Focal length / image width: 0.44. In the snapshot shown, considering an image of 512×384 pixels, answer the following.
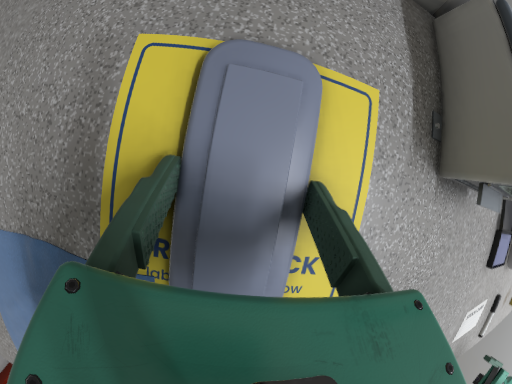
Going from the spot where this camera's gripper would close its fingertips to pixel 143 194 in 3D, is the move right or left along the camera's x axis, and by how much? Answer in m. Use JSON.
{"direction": "left", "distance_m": 0.041}

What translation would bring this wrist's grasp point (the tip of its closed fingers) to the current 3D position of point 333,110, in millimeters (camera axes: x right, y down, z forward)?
(66, -54, 7)

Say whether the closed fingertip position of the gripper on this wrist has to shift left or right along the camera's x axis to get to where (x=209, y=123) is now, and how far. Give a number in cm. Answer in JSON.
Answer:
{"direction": "left", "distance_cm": 2.0}

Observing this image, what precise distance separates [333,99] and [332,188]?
6.8 cm

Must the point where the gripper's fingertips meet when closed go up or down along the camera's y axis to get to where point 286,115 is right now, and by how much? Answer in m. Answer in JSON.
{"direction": "up", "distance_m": 0.039}

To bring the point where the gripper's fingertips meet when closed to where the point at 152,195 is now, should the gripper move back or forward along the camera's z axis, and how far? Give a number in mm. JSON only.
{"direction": "back", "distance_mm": 55}

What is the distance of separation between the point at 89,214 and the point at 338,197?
0.617ft

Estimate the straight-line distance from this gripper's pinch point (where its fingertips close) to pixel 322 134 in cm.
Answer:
6.6

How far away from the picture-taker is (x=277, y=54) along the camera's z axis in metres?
0.128

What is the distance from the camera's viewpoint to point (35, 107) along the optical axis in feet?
0.366

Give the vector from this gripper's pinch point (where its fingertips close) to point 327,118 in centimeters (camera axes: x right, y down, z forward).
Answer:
(6.0, -4.7, 0.7)

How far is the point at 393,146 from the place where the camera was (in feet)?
0.545

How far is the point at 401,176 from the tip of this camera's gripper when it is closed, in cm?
14.1

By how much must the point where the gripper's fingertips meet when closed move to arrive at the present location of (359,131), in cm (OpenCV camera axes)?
(8.9, -4.0, 1.3)

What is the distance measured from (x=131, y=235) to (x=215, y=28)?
0.150 metres

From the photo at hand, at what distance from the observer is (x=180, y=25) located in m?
0.127

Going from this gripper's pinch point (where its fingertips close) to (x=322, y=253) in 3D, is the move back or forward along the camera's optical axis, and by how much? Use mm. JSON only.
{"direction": "back", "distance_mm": 34}

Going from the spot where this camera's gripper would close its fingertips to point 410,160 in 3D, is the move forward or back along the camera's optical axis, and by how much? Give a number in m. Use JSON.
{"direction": "forward", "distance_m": 0.025}

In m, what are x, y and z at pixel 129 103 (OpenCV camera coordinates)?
(-0.087, -0.061, 0.129)

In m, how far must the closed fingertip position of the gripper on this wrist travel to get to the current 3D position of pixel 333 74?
0.108
